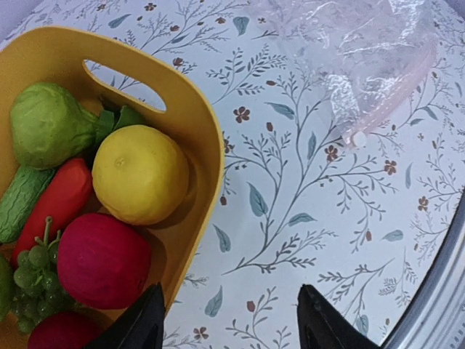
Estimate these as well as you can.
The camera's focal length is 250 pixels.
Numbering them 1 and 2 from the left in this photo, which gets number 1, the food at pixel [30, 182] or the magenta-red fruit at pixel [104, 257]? the food
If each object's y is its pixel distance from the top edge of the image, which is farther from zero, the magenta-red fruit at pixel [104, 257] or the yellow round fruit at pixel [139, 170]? the magenta-red fruit
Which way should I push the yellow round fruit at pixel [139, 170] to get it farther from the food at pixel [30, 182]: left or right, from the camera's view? right
